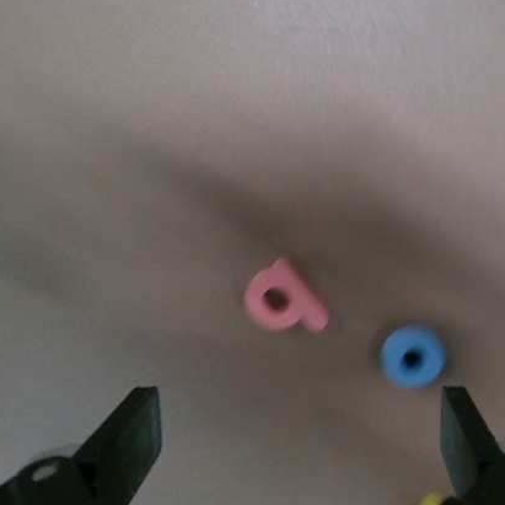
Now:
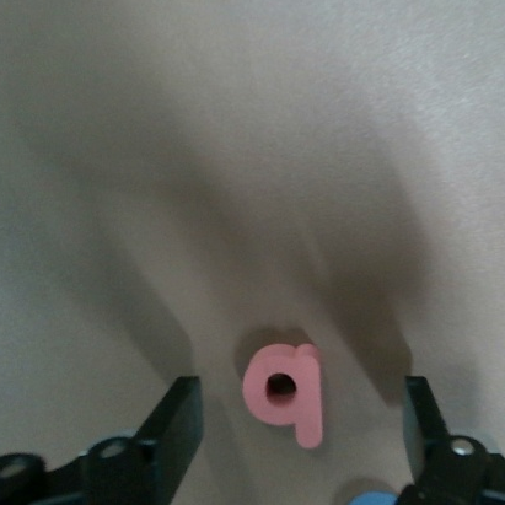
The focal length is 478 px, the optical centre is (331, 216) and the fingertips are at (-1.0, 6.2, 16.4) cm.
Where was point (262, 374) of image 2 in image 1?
[255, 297]
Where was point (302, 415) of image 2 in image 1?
[305, 309]
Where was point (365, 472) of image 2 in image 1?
[380, 322]
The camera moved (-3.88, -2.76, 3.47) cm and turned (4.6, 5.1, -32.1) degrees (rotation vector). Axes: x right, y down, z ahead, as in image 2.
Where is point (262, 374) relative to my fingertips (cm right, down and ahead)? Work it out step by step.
In image 1: (255, 297)
Lens distortion: small
Corrected for the turn = (255, 297) rotated by (-4.6, -5.1, 32.1) degrees = (168, 270)
Parallax in y = 270 − 374 = -104 px
Pixels from centre = 270 − 216 = 54 px
Depth = (focal length × move down − pixels from centre × move ahead) ÷ parallax = (478 × (-2.76) − 54 × 3.47) ÷ (-104) = (-1319.28 − 187.38) ÷ (-104) = -1506.66 ÷ (-104) = 14.5 cm
Right of the camera = (x − centre x) × depth ÷ focal length = (262 − 331) × 14.5 ÷ 478 = -2.1 cm
Down from the camera = (y − centre y) × depth ÷ focal length = (374 − 216) × 14.5 ÷ 478 = 4.8 cm
From the fingertips = (right, down, depth) − fingertips = (-2.1, 4.8, 14.5) − (-1.0, 6.2, 16.4) = (-1.1, -1.4, -1.9) cm
If I closed now, would that point be between the fingertips? maybe
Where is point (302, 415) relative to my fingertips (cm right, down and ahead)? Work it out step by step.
In image 1: (305, 309)
Lens distortion: small
Corrected for the turn = (305, 309) rotated by (-4.6, -5.1, 32.1) degrees = (206, 308)
Parallax in y = 308 − 415 = -107 px
Pixels from centre = 308 − 216 = 92 px
Depth = (focal length × move down − pixels from centre × move ahead) ÷ parallax = (478 × (-2.76) − 92 × 3.47) ÷ (-107) = (-1319.28 − 319.24) ÷ (-107) = -1638.52 ÷ (-107) = 15.3 cm
Right of the camera = (x − centre x) × depth ÷ focal length = (302 − 331) × 15.3 ÷ 478 = -0.9 cm
Down from the camera = (y − centre y) × depth ÷ focal length = (415 − 216) × 15.3 ÷ 478 = 6.4 cm
From the fingertips = (right, down, depth) − fingertips = (-0.9, 6.4, 15.3) − (-1.0, 6.2, 16.4) = (0.1, 0.2, -1.1) cm
If I closed now, would that point be between the fingertips? yes
